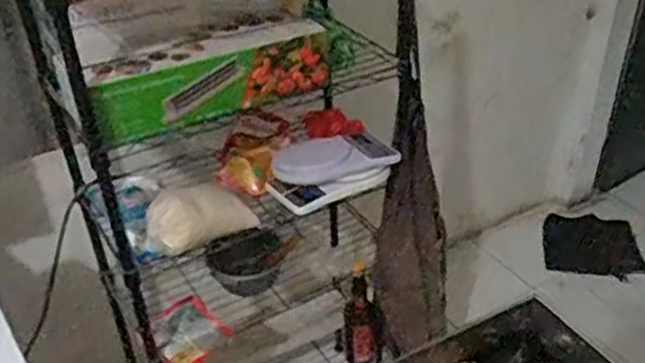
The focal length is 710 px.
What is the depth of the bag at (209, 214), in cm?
116.6
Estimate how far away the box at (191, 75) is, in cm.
108.5
